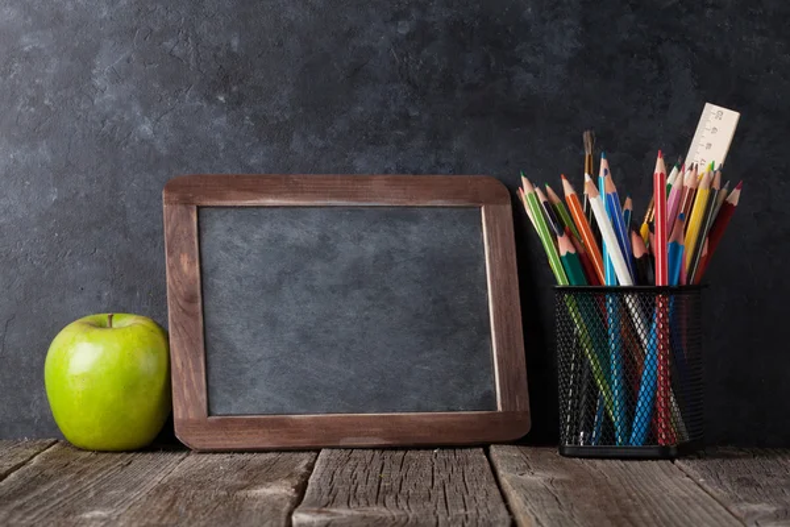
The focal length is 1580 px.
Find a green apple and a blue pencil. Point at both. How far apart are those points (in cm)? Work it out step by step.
Green apple: pixel (109, 381), depth ≈ 94.0 cm
Blue pencil: pixel (614, 316), depth ≈ 91.9 cm
Difference in the image plane ≈ 30.0 cm
Depth difference = 94.0 − 91.9 = 2.1 cm
Total distance = √(difference in the image plane² + depth difference²) = √(30.0² + 2.1²) = 30.1 cm
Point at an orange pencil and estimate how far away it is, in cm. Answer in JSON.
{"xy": [583, 228], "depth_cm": 93.2}
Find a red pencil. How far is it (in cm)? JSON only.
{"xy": [661, 306], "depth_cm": 91.2}
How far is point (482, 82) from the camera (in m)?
1.026
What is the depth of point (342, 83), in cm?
102.1
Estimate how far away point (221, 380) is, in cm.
96.5
